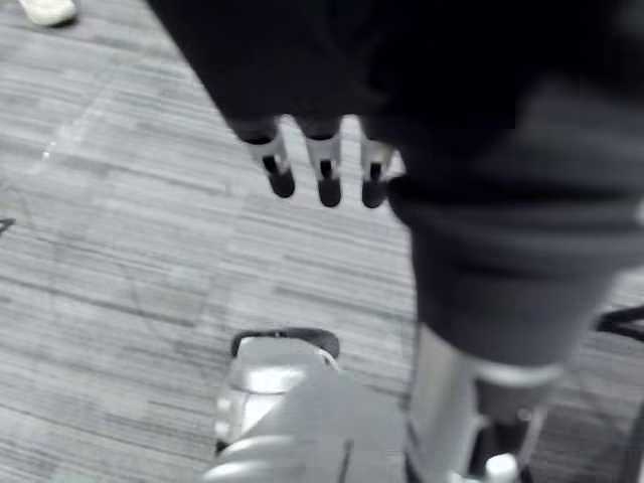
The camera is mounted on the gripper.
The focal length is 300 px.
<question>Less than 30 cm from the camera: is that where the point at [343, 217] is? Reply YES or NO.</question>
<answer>NO</answer>
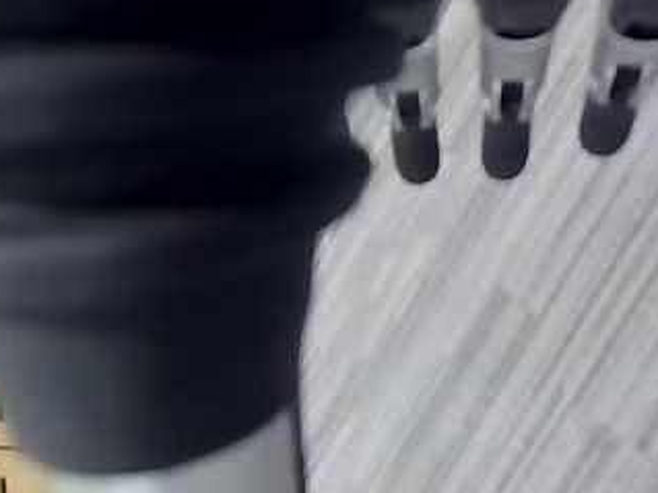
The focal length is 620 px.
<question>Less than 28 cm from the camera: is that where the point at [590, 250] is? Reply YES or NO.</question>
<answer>NO</answer>
